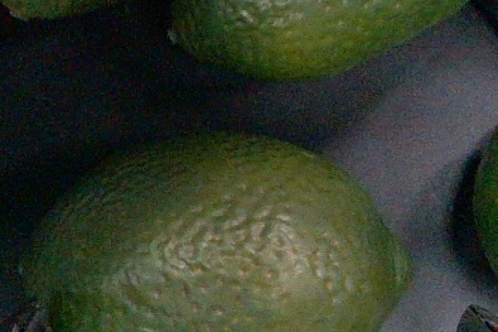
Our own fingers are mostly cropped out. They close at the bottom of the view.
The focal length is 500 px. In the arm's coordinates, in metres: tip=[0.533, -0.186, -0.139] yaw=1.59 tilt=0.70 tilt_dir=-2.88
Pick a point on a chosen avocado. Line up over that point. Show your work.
Chosen avocado: at (217, 270)
Where the gripper would land: (250, 320)
Error right in the picture ~ -0.006 m
Error up in the picture ~ 0.010 m
Picture right, in the arm's axes = (cos(yaw), sin(yaw)) = (cos(1.59), sin(1.59)) = (-0.019, 1.000)
Picture up, in the arm's axes = (-sin(yaw), cos(yaw)) = (-1.000, -0.019)
Move = error right * picture right + error up * picture up = -0.006 * (-0.019, 1.000) + 0.010 * (-1.000, -0.019) = (-0.010, -0.006) m
Goal = tip + move = (0.533, -0.186) + (-0.010, -0.006) = (0.523, -0.192) m
Length of the move = sqrt((-0.010)**2 + (-0.006)**2) = 0.012 m
Lined up before the move (within 0.02 m)? 0.012 < 0.02, so yes
